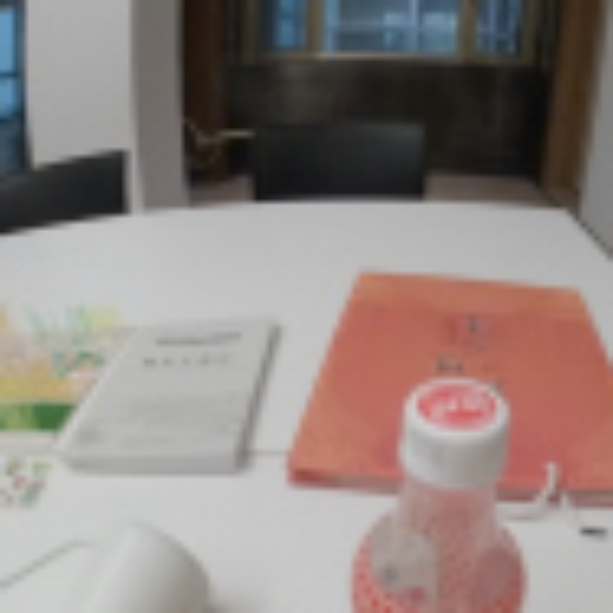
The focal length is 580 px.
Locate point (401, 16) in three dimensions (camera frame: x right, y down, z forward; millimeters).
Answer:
(630, -2453, 4246)

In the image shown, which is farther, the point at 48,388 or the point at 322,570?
the point at 48,388

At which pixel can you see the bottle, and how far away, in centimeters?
[433, 590], 15.6 centimeters

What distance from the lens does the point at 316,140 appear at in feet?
5.055

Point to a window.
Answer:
(401, 9)

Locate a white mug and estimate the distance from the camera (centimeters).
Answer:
(133, 596), 26.8 centimeters

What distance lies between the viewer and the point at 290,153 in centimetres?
156.0

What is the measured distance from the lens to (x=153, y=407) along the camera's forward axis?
515 mm

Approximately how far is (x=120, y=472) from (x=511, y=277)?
567 mm

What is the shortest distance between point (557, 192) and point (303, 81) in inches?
88.64

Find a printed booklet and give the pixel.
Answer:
(172,394)

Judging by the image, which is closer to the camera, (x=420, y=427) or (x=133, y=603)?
(x=420, y=427)

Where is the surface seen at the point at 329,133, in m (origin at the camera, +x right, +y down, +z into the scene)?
(0.045, -0.481, 1.529)

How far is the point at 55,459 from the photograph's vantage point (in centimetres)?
48.6

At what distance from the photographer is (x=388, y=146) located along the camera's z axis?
4.955ft

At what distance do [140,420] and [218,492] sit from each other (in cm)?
11.6

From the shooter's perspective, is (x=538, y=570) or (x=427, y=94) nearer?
(x=538, y=570)

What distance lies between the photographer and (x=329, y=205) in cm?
109.7

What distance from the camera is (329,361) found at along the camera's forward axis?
1.830 ft

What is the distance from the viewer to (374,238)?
2.990 feet

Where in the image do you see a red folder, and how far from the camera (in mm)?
[551, 381], 505 mm

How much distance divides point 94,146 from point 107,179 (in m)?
1.282
